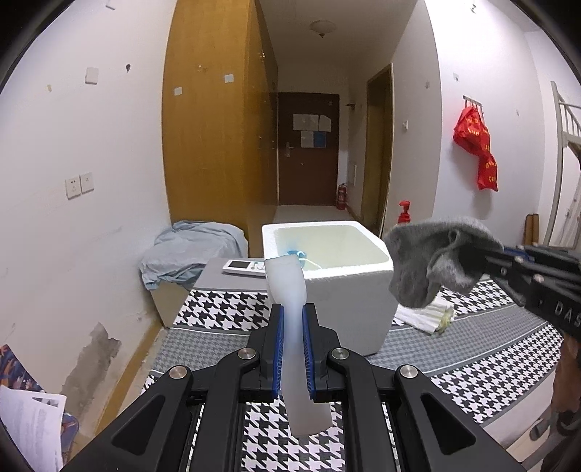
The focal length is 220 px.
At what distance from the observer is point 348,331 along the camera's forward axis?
0.899ft

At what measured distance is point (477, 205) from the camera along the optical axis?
123.2 centimetres

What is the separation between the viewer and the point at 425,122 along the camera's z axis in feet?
3.946

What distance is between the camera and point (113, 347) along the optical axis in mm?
780

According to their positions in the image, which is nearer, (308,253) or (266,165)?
(308,253)

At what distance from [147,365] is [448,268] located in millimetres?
1435

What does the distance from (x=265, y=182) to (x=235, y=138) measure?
1116 mm

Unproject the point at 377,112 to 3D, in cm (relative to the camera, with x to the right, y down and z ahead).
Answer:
(106.8, -174.7, 224.8)

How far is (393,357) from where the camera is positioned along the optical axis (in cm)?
30.5

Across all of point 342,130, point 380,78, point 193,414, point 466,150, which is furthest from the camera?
point 342,130

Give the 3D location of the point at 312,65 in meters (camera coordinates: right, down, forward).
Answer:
(0.343, -3.182, 2.803)

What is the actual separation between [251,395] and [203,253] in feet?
3.803

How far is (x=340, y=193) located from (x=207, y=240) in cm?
290.3

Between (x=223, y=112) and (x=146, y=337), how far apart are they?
146.0 cm

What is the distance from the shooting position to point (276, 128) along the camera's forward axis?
3.248m

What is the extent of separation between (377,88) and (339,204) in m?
2.055

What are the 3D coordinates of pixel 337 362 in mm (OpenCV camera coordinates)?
(17, 41, 74)

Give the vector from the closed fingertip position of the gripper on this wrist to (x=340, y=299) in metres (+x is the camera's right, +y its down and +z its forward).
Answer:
(0.055, 0.018, 0.116)

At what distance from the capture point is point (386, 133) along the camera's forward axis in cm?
212.9

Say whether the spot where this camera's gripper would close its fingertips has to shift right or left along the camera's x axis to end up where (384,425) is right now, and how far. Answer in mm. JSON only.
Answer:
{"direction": "right", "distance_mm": 26}

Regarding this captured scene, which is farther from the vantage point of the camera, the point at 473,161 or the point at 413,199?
the point at 413,199

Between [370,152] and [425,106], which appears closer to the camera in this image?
[425,106]

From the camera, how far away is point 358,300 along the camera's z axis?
25.2 centimetres

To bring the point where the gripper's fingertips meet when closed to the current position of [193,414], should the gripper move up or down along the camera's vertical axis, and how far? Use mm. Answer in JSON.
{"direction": "down", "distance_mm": 22}

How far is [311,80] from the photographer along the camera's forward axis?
2946mm

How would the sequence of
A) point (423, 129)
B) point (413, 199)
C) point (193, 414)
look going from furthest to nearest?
1. point (413, 199)
2. point (423, 129)
3. point (193, 414)

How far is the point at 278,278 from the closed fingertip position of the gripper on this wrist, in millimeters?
22
